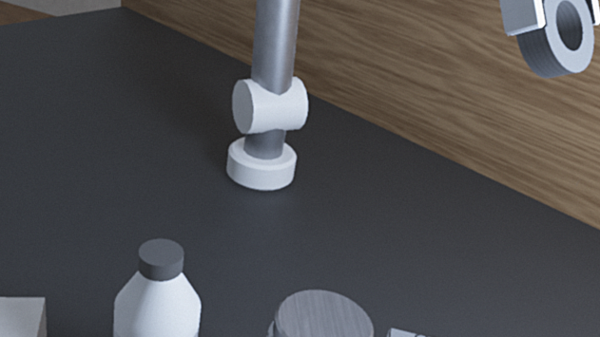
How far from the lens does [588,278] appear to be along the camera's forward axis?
777mm

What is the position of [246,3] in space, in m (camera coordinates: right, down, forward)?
(-0.089, -0.277, 1.149)

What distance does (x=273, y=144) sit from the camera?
2.691 feet

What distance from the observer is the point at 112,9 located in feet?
4.409

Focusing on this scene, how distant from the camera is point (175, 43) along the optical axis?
122.8 centimetres

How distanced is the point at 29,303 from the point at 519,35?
16.38 inches

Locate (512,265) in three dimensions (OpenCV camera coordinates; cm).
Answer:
(23.3, 10.6, 77.7)

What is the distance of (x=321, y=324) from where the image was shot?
0.452m

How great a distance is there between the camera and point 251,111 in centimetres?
78.2

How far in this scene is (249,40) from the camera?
1.170 metres

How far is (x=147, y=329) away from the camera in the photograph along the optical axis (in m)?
0.453

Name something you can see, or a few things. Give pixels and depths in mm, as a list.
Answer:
- bottle (155, 328): 453 mm
